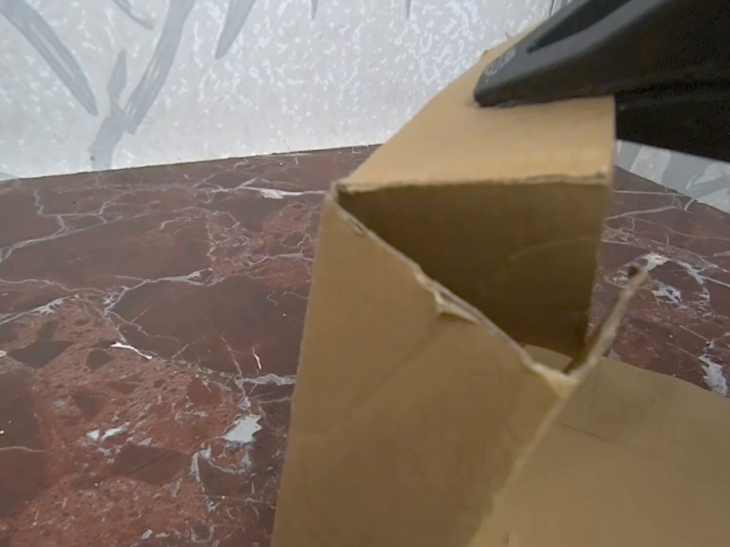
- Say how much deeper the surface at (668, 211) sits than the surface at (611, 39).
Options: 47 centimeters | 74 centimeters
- 47 centimeters
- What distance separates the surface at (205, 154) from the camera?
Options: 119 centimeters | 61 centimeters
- 61 centimeters
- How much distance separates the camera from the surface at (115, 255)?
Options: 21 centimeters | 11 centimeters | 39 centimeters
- 39 centimeters
